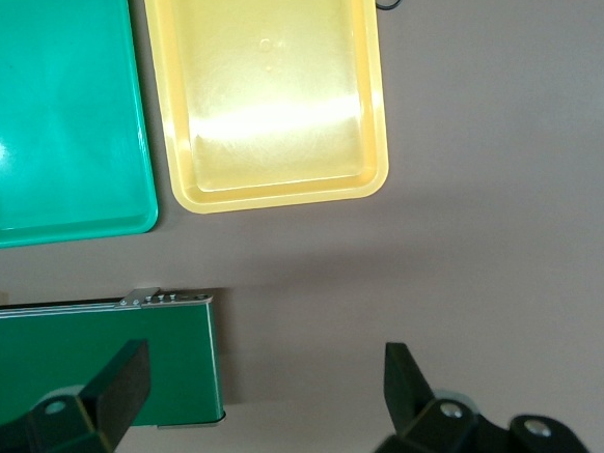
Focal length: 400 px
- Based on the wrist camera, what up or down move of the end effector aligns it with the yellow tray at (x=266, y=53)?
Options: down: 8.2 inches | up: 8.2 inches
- up: 8.2 inches
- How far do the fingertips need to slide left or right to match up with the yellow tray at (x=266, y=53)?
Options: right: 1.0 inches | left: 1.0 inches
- left: 1.0 inches
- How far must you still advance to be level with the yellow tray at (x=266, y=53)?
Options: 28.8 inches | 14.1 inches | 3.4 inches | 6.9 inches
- 14.1 inches
